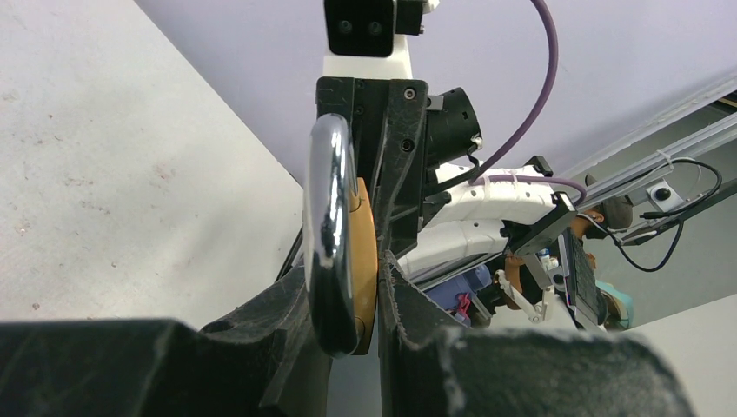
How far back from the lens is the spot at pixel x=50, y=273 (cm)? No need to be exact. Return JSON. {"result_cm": 34}
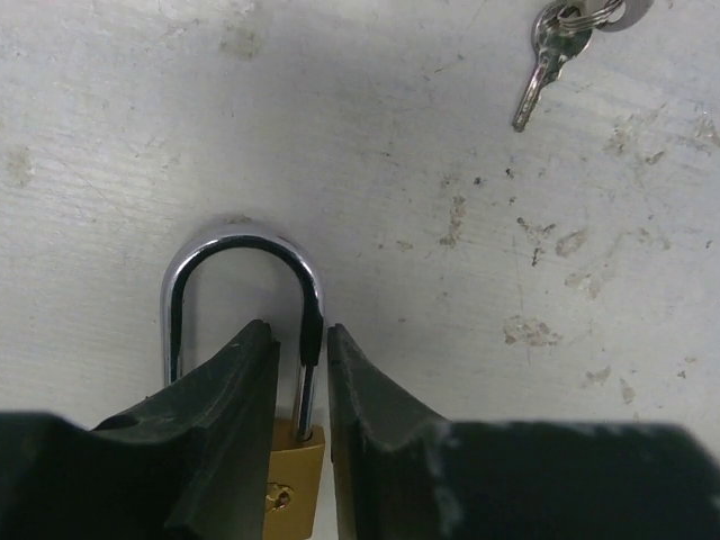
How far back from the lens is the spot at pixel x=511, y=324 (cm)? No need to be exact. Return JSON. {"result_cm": 16}
